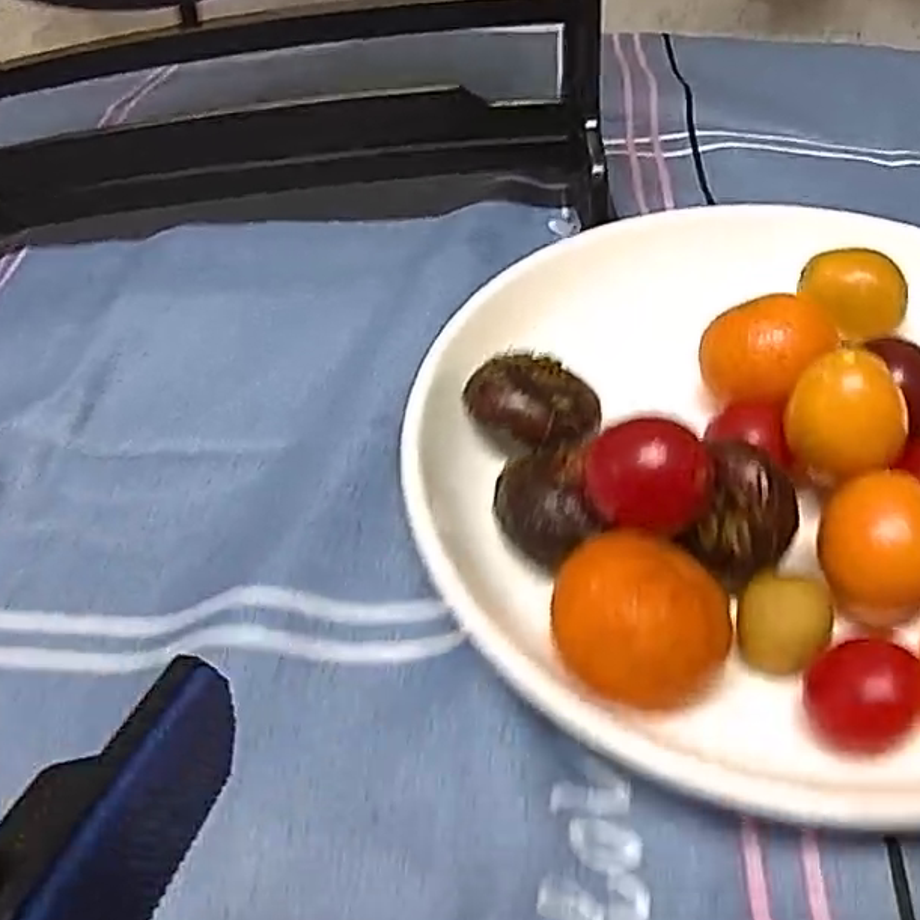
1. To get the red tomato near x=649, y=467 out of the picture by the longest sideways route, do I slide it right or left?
left
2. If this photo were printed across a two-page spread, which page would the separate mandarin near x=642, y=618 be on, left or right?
right
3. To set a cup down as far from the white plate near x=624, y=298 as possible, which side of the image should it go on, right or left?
left
